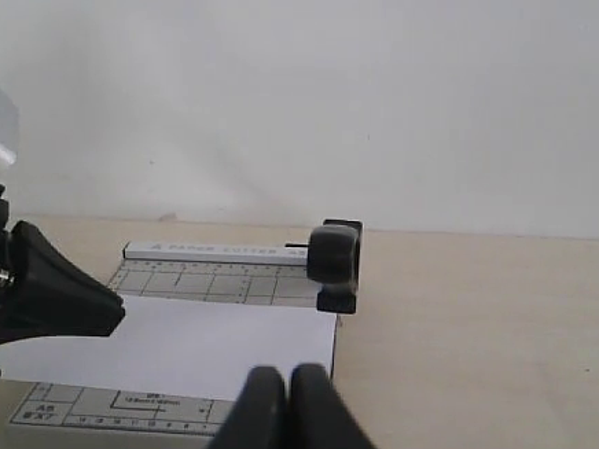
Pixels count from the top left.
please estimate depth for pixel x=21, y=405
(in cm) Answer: Approximately 40.1 cm.
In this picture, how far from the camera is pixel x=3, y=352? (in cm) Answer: Approximately 45.1 cm.
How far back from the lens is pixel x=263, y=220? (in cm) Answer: Approximately 71.0 cm.
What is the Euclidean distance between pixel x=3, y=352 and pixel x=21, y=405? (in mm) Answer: Approximately 64 mm.
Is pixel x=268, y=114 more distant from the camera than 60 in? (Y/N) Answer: N.
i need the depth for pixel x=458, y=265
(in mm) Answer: Approximately 634 mm.
